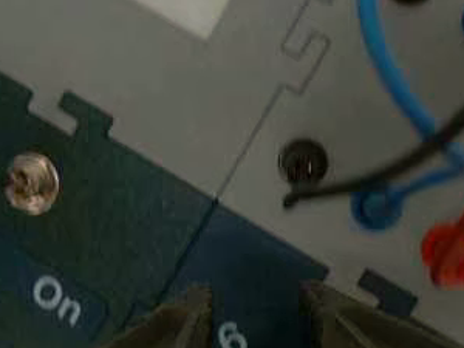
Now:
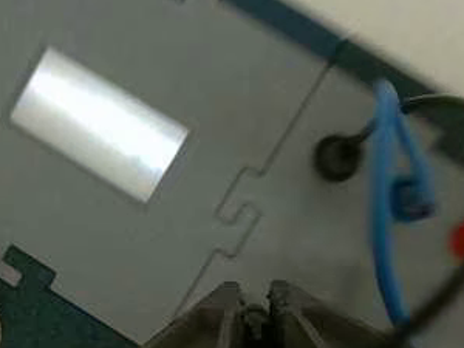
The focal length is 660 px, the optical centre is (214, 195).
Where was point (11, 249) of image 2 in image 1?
[67, 95]
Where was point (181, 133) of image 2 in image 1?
out of view
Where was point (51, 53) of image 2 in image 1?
out of view
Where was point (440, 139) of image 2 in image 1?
out of view
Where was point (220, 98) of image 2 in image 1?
out of view
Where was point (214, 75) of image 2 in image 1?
out of view
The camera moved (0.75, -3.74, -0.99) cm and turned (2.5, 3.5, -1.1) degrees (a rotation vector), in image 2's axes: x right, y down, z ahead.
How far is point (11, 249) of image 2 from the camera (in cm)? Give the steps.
In image 1: (67, 95)
Lens distortion: small
Without the rotation = (67, 95) rotated by (-2.5, -3.5, 1.1) degrees = (27, 120)
Shift in y = 120 - 249 = -129 px
Pixels from centre = 120 - 195 = -75 px
Depth = (focal length * move down - pixels from centre * move ahead) / shift = (660 * (-3.74) - (-75) * (-0.99)) / (-129) = (-2468.4 - 74.25) / (-129) = -2542.65 / (-129) = 19.7 cm
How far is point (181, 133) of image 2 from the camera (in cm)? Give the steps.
In image 1: out of view, so can't triangulate
Depth: about 19.0 cm
